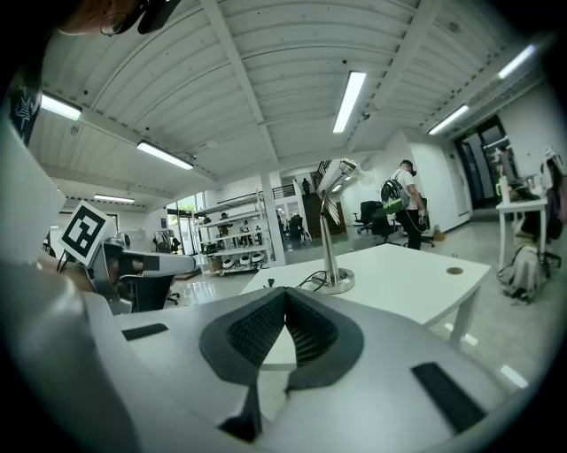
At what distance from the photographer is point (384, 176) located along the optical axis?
3.23 metres

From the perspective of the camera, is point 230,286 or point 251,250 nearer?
point 230,286

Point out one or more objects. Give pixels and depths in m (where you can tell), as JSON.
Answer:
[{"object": "person", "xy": [408, 208]}, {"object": "silver desk lamp", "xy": [329, 255], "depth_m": 0.412}]

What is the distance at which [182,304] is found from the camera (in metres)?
1.79

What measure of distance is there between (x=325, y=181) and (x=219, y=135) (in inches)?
145.70

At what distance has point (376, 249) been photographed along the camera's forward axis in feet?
2.11

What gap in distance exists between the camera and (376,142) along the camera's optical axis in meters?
2.90

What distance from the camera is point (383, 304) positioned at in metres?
0.24

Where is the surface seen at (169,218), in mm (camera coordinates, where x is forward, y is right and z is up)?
(4367, -4616, 195)

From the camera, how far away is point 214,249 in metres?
3.44

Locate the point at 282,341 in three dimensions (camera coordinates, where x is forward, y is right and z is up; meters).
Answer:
(0.226, -0.006, -0.245)

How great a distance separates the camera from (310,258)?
3487mm

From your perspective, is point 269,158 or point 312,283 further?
point 269,158

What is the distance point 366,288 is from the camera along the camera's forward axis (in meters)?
0.33

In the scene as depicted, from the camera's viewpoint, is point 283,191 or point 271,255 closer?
point 271,255

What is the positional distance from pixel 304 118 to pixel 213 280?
403.8 cm

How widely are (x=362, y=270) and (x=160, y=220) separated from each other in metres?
6.33

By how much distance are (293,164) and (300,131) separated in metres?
1.02
